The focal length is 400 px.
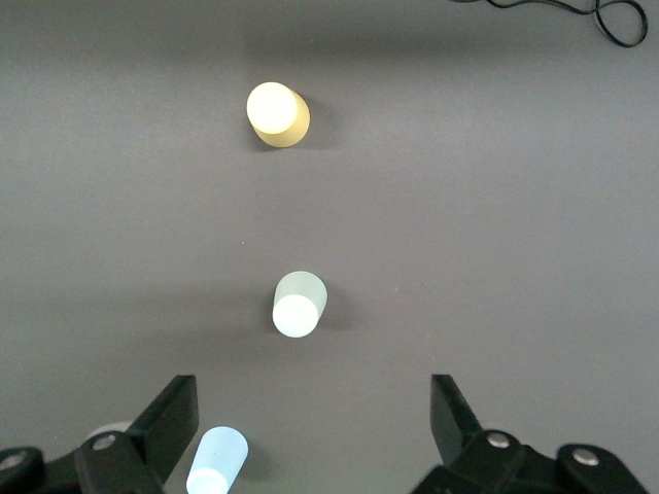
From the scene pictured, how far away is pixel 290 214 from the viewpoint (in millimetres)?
556

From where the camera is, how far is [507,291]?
57.5 cm

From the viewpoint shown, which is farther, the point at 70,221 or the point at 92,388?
the point at 92,388

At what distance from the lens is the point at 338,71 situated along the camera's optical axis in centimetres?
52.3

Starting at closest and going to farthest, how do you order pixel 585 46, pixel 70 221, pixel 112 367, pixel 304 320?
pixel 304 320 < pixel 585 46 < pixel 70 221 < pixel 112 367

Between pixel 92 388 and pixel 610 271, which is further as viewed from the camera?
pixel 92 388

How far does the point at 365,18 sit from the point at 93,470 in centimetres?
55.4

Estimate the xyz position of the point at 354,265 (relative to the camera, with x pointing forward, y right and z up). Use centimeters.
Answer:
(56.9, 3.2, -2.3)

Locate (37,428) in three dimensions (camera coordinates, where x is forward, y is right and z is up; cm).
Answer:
(61.8, -46.2, -28.2)

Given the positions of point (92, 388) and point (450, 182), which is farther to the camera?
point (92, 388)

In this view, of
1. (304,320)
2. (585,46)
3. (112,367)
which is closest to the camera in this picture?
(304,320)

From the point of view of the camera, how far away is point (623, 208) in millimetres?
553

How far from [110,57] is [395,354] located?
0.569 m

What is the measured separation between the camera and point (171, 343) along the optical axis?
1.941 feet

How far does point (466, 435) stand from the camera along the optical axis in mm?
112

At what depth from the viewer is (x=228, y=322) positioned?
0.586 metres

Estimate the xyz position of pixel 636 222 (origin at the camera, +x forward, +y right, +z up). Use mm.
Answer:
(556, 429, 36)

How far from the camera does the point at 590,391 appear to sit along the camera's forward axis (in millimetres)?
604

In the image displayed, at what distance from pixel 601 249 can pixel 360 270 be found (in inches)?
13.58

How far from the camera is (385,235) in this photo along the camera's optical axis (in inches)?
22.08

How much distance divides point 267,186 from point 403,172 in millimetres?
188

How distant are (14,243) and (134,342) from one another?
0.218m

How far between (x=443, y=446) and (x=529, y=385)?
55.7 centimetres
